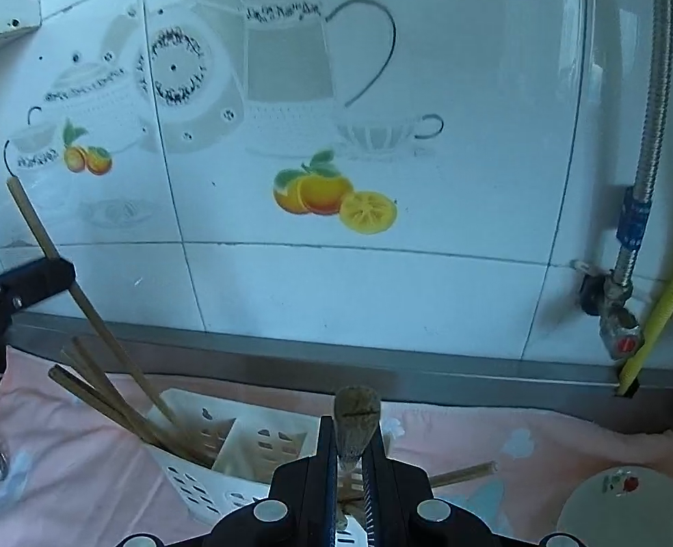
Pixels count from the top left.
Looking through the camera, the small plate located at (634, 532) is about 0.29 m away.
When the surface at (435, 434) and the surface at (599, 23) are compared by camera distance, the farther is the surface at (435, 434).
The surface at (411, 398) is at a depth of 0.40 m.
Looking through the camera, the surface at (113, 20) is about 0.27 m away.
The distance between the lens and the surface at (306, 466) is 0.09 m.
